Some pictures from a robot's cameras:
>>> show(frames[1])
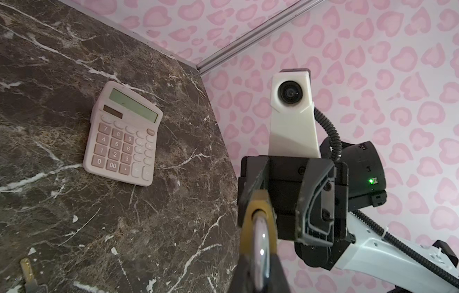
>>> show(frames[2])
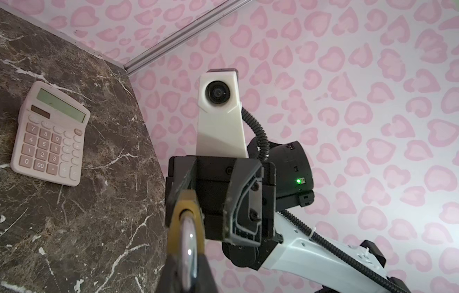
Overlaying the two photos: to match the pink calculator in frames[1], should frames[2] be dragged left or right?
right
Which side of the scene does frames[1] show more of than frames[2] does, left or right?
left
